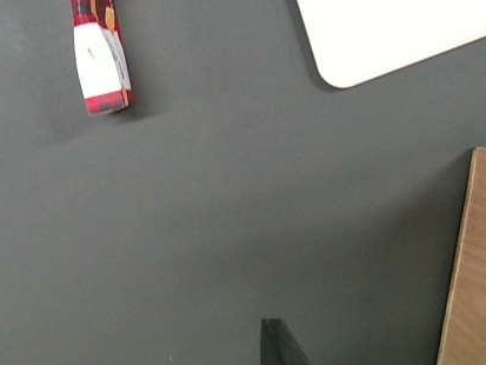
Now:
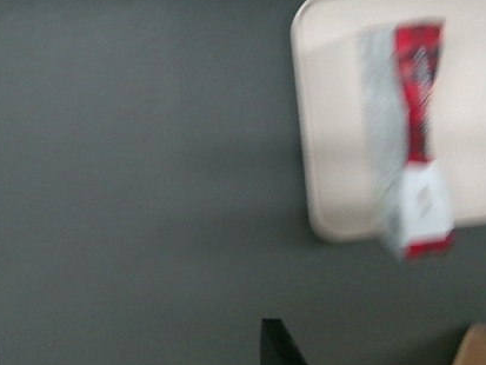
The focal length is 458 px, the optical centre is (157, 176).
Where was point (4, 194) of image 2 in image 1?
[36, 112]
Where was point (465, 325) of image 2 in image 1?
[469, 149]
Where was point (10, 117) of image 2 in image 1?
[31, 36]
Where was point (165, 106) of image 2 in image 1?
out of view
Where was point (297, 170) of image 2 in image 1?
[296, 34]
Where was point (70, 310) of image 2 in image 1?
[115, 212]
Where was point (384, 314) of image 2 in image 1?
[398, 155]
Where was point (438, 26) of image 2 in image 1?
out of view
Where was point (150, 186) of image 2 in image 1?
[169, 76]
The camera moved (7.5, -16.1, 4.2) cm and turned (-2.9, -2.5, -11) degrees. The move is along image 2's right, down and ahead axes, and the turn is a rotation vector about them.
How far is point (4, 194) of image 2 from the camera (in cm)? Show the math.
Match in image 1: (36, 112)
Lens distortion: small
With the camera's turn undone = (36, 112) rotated by (2.9, 2.5, 11) degrees = (73, 69)
Shift in y = 69 − 194 = -125 px
Pixels from centre = 69 − 176 = -107 px
Depth = (focal length × move down − pixels from centre × move ahead) ÷ shift = (458 × (-16.1) − (-107) × 4.2) ÷ (-125) = (-7373.8 − (-449.4)) ÷ (-125) = -6924.4 ÷ (-125) = 55.4 cm
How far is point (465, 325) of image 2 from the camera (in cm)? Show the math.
Match in image 1: (469, 149)
Lens distortion: small
With the camera's turn undone = (469, 149) rotated by (2.9, 2.5, 11) degrees = (501, 189)
Shift in y = 189 − 325 = -136 px
Pixels from centre = 189 − 176 = 13 px
Depth = (focal length × move down − pixels from centre × move ahead) ÷ shift = (458 × (-16.1) − 13 × 4.2) ÷ (-136) = (-7373.8 − 54.6) ÷ (-136) = -7428.4 ÷ (-136) = 54.6 cm
